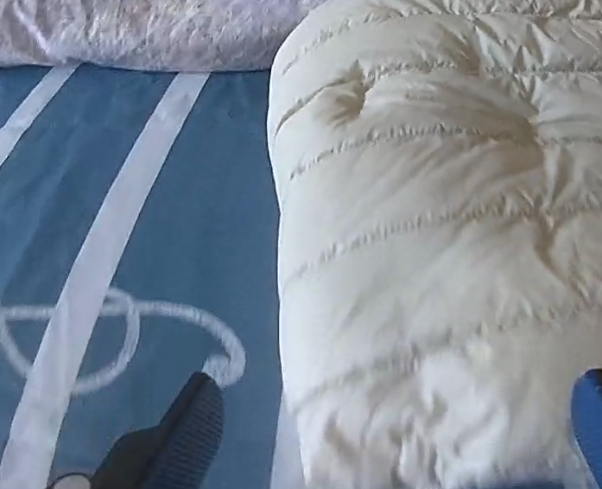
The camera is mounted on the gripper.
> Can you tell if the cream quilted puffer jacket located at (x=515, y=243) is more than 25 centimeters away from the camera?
no
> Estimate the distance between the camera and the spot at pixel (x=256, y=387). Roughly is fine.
~24 centimeters
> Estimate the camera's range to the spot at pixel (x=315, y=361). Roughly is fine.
~19 centimeters
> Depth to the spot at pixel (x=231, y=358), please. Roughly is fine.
~25 centimeters
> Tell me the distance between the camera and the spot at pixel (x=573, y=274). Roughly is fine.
~17 centimeters
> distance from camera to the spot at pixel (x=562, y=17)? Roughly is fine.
~26 centimeters
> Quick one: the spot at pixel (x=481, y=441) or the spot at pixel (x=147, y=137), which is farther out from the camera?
the spot at pixel (x=147, y=137)
